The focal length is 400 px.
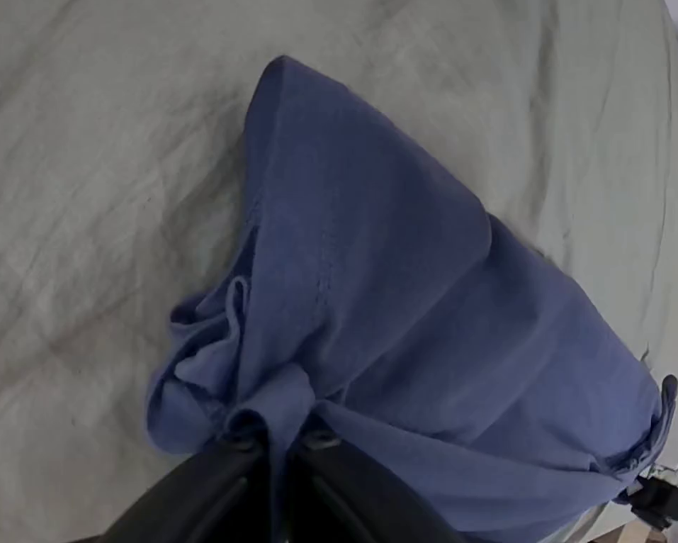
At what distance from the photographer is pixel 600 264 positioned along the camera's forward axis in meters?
0.264

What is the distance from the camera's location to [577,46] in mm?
237

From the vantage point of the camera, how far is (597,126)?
252 mm

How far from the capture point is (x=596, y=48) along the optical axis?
0.261 meters

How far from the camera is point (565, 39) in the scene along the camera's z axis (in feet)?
0.739

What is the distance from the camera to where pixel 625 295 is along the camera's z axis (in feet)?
1.008
